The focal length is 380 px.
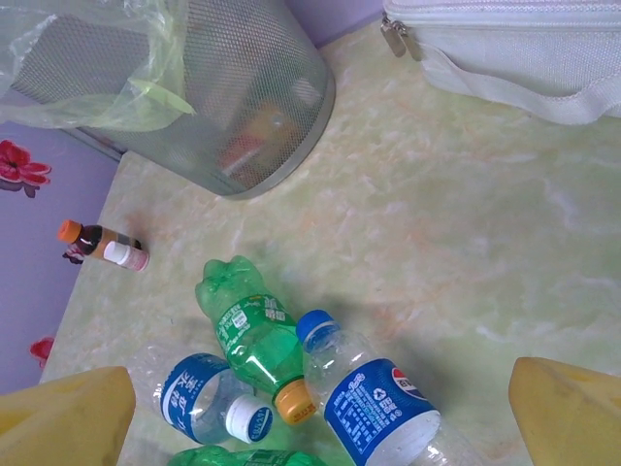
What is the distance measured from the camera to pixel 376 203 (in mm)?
335

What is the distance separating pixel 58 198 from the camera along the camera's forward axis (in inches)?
27.90

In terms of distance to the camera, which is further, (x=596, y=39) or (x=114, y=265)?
(x=114, y=265)

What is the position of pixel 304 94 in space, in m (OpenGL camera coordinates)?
(-0.009, 0.140, -0.379)

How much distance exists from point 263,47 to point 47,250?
59.3 centimetres

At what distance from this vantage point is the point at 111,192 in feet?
2.331

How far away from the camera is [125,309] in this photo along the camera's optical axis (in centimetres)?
51.3

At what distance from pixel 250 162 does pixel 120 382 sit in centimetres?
32.1

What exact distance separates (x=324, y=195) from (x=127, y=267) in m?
0.314

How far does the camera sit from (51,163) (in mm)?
708

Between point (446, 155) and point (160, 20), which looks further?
point (446, 155)

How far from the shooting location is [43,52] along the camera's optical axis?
0.246 meters

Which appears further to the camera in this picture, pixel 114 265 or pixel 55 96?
pixel 114 265

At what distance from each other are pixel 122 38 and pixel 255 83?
4.35 inches

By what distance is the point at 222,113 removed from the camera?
0.332 m

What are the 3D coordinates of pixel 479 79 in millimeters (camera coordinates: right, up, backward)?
(116, 108, -262)

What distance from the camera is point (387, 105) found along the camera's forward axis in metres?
0.376
